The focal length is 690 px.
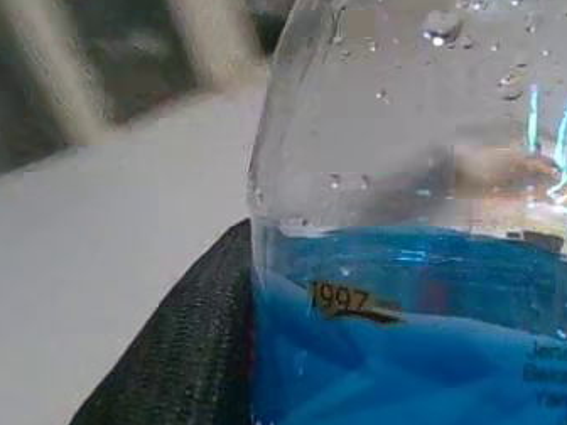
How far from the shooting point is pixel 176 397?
6.6 cm

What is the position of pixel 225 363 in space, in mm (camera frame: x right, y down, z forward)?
(-6, 15, 70)

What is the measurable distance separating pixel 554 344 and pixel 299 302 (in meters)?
0.023

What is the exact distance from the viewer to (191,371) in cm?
6.8

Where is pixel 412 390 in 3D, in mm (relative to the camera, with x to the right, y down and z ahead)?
(11, 16, 59)

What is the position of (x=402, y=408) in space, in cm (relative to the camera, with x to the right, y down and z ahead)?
(1.1, 1.7, 5.9)

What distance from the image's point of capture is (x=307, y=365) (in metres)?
0.064

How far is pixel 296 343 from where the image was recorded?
65 mm

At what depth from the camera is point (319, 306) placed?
0.207ft

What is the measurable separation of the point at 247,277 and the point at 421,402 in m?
0.027

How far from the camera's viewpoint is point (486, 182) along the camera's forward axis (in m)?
0.068

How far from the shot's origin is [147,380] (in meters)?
0.067

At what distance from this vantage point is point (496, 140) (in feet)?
0.226

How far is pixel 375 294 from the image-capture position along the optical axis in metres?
0.062
